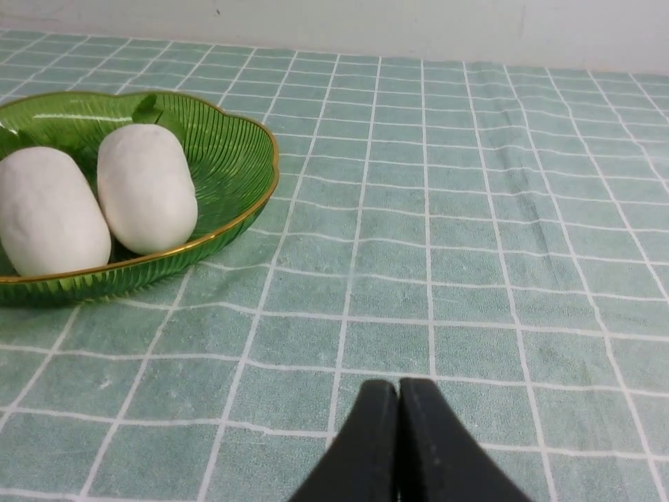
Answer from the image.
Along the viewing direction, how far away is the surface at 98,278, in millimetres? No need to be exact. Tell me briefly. Estimated at 329 mm.
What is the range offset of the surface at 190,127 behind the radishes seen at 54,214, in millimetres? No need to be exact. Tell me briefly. It's 158 mm deeper.
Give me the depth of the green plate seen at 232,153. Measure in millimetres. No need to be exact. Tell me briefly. It's 497 mm away.
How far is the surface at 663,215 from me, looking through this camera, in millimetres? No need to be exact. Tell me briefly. Its depth is about 459 mm.
